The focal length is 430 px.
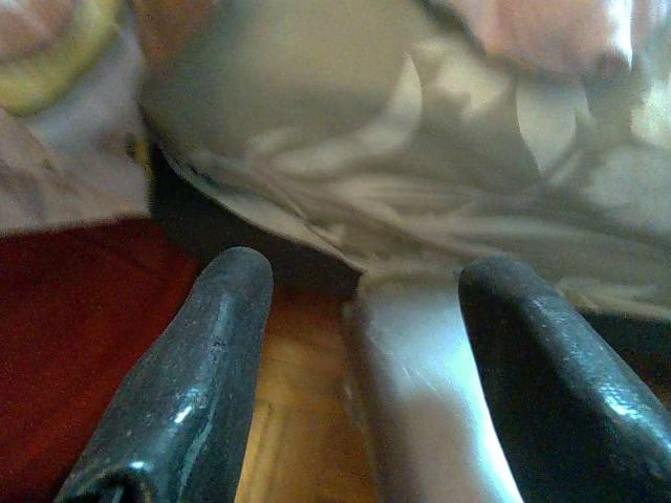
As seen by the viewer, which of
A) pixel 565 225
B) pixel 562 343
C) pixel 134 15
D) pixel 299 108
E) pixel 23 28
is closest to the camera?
pixel 562 343

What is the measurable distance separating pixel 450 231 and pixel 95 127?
192 mm

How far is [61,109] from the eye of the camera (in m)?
0.142

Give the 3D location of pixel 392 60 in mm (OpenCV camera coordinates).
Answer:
(22, -75, 163)

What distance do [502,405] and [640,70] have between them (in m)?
0.135

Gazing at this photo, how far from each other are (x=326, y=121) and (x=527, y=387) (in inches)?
6.01

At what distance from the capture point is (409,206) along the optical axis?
9.45 inches

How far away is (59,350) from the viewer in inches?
14.93

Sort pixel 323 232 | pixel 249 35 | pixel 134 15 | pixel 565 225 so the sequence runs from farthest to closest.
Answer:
pixel 323 232 > pixel 565 225 > pixel 249 35 > pixel 134 15

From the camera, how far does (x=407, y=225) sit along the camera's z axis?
0.261m

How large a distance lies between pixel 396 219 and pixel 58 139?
0.174 meters

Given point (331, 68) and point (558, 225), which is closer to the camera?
point (331, 68)

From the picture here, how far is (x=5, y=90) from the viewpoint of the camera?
0.125 m

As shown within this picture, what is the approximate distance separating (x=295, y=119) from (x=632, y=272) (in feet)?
0.737

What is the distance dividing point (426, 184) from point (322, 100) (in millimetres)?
70

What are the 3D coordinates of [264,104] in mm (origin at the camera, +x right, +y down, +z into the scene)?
(-32, -68, 192)

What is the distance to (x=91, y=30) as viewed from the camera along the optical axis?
0.130 meters

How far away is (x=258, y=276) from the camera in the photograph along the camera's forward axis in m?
0.088

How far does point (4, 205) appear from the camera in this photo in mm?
212

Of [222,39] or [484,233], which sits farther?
[484,233]

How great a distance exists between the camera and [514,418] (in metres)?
0.075

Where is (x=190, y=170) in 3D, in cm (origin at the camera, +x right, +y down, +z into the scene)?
(-9.1, -5.1, 26.2)

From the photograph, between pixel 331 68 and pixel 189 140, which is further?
pixel 189 140
